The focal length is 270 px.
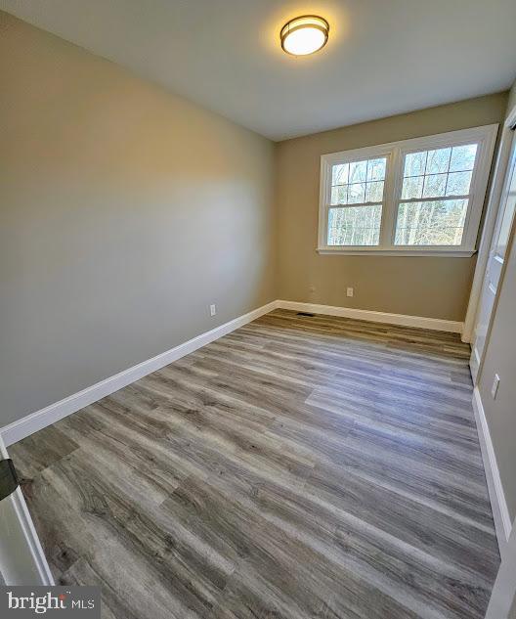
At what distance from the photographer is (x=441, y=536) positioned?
1178 millimetres

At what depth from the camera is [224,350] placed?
3023 mm

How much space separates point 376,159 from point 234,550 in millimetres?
3988

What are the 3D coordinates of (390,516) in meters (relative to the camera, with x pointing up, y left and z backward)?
(-0.96, -0.62, -1.26)

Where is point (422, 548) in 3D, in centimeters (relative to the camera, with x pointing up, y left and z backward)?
(-100, -69, -113)

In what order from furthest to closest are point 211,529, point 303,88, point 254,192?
1. point 254,192
2. point 303,88
3. point 211,529

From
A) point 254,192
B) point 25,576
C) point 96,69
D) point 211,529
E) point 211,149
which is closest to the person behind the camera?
point 25,576

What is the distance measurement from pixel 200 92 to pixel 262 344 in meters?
2.55

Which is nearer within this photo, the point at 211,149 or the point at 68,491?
the point at 68,491

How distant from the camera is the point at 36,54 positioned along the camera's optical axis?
166 centimetres

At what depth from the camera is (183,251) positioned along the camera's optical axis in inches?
110

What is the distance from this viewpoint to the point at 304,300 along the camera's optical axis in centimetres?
433

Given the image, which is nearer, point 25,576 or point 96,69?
point 25,576

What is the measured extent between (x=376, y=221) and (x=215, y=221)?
2.09 meters

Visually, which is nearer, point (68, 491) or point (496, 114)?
point (68, 491)

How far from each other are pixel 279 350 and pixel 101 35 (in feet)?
9.26

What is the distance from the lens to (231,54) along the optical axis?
1.98 m

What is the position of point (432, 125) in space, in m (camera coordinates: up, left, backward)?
(2.01, -1.91, -2.97)

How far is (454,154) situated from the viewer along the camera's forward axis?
2969 millimetres

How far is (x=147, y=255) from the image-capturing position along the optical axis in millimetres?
2447

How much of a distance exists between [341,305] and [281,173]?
2159 mm

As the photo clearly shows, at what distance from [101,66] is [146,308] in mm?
1828

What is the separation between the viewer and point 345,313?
4000mm
